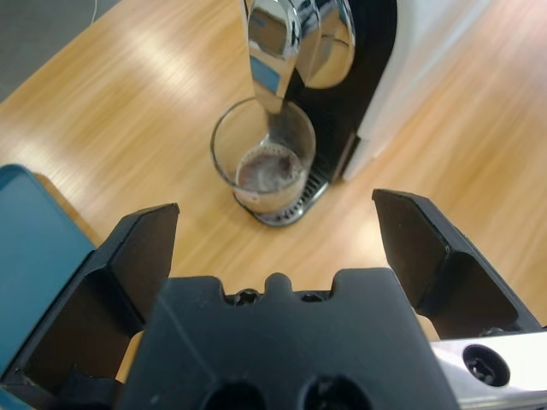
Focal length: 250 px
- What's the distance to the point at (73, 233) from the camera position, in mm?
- 272 millimetres, roughly.
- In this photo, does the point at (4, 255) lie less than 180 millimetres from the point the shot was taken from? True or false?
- false
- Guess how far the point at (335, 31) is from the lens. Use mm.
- Looks like 105 millimetres.
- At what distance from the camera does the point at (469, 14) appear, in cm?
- Roughly 14.9 centimetres.
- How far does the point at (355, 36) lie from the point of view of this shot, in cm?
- That's 10.5 centimetres.
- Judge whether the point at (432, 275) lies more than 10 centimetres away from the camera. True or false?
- false
